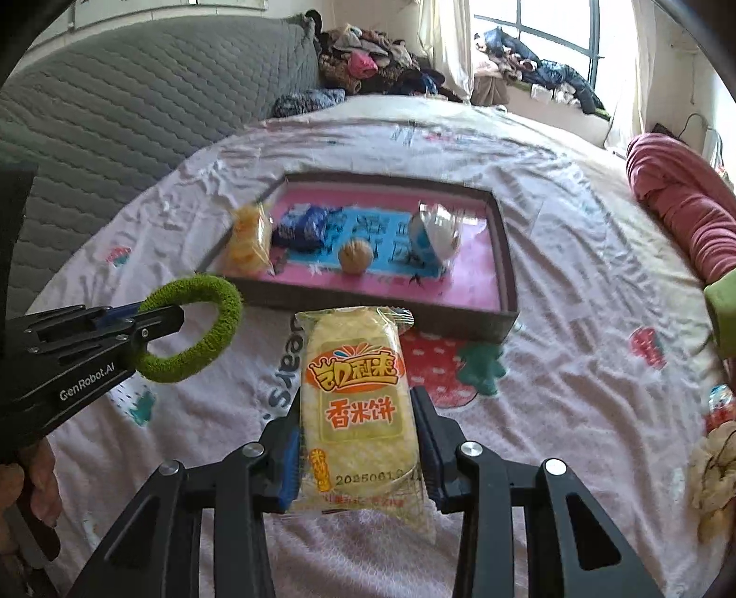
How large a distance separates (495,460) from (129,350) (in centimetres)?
15.1

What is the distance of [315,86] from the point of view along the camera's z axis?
1.248 metres

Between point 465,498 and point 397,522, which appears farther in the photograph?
point 397,522

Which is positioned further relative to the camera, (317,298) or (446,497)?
(317,298)

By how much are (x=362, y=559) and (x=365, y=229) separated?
316mm

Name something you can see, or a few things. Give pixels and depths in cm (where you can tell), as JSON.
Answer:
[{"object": "yellow rice-cracker packet", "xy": [357, 410], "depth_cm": 9.1}, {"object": "cream scrunchie", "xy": [714, 476]}, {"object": "tray", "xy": [366, 296], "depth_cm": 22.5}]

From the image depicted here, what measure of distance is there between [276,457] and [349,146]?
0.587 meters

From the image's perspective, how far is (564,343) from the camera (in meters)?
0.216

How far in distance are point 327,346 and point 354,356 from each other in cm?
1.2

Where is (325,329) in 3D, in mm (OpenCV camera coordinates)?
(-17, 13, 117)

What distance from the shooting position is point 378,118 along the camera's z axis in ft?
2.344

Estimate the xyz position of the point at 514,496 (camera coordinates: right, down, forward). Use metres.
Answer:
(0.041, 0.053, 0.058)

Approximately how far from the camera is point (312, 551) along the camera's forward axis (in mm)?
112

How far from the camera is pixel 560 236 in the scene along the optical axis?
1.079 feet

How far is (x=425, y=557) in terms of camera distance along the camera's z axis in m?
0.109

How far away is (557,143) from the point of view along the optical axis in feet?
2.607

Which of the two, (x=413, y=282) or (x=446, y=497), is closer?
(x=446, y=497)

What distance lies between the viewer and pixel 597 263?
0.295 m
